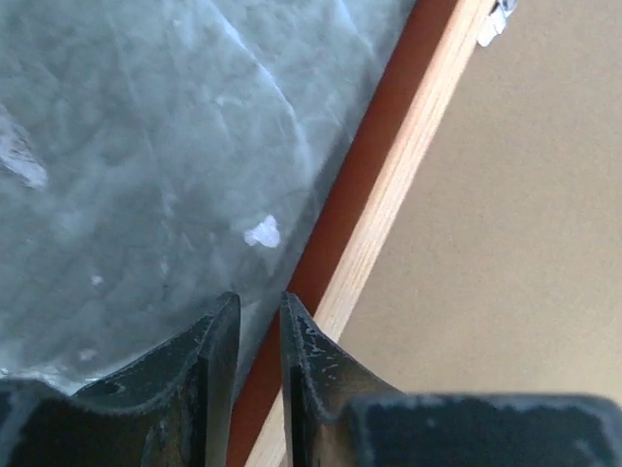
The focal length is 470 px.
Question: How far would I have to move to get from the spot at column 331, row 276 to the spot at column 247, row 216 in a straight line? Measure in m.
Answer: around 0.033 meters

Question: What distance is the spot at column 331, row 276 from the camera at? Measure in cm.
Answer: around 15.0 centimeters

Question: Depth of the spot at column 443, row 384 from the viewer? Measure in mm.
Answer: around 222 millimeters

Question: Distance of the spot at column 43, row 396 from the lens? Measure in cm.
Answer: around 3.3 centimeters

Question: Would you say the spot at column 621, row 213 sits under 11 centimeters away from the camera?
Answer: nope

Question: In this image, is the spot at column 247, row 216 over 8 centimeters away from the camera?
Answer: yep

